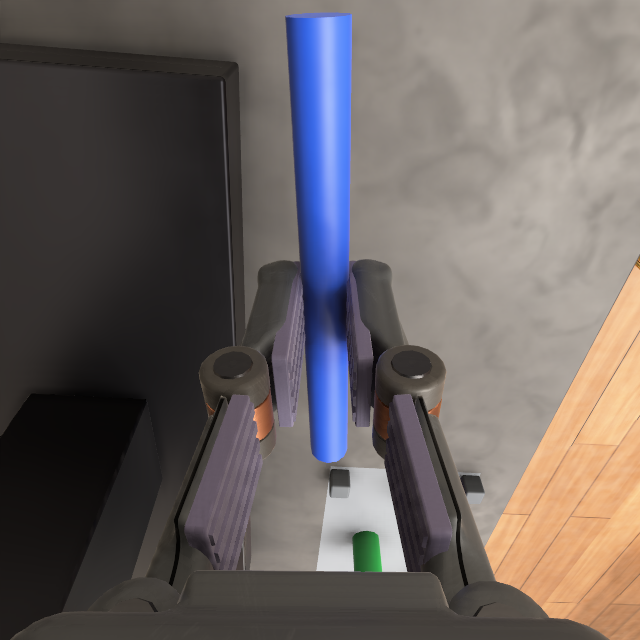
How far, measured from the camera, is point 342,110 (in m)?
0.106

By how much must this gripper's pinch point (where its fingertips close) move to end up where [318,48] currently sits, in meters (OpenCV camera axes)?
(-0.002, -0.056, -0.040)

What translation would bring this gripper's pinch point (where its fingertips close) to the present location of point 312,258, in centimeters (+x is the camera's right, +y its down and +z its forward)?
(-0.3, -1.7, -1.0)

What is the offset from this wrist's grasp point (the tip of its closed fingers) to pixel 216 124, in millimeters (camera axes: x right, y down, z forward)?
(-44, -81, 58)

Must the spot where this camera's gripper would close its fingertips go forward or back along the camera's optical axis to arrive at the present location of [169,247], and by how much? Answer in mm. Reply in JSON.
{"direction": "forward", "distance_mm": 91}

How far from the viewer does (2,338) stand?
261 mm

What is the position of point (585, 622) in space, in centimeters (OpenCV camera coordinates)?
(118.0, 134.4, 210.7)

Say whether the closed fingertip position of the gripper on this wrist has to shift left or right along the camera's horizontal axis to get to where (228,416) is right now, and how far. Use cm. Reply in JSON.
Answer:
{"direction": "left", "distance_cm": 1.9}

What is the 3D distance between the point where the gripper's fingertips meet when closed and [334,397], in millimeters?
32

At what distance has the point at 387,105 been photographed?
0.745 feet

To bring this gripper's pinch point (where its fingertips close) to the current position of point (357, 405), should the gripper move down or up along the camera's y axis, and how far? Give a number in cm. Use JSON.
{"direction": "down", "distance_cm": 2.0}

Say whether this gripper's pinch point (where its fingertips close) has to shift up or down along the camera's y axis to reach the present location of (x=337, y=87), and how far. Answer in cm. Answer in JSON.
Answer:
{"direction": "up", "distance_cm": 5.1}

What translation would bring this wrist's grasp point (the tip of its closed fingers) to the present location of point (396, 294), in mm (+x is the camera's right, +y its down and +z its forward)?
(46, -16, 155)

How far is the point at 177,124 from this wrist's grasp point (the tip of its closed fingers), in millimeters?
116

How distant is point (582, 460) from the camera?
4.698 ft

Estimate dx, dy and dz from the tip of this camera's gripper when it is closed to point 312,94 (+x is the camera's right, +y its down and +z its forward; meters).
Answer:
(-0.003, -0.049, -0.034)

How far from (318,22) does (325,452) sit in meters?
0.133

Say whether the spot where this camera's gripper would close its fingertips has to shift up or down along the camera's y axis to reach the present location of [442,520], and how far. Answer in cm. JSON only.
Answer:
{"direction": "down", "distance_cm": 3.1}
